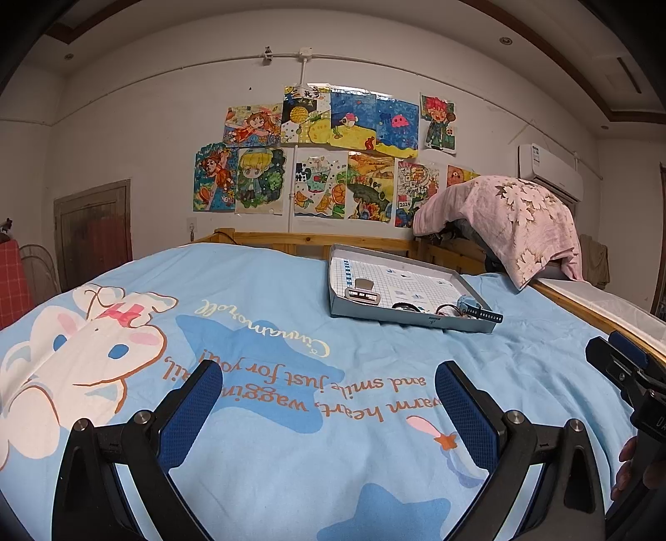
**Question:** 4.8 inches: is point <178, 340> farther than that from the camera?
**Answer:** Yes

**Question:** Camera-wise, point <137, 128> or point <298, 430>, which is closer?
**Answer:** Point <298, 430>

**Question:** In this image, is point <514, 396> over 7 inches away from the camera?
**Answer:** Yes

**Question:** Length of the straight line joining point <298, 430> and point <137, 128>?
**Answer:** Roughly 69.9 inches

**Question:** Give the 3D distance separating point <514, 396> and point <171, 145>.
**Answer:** Roughly 66.7 inches

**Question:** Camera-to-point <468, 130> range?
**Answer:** Roughly 46.9 inches

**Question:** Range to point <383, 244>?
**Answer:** Roughly 52.8 inches

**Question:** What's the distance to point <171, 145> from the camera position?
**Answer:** Roughly 42.2 inches

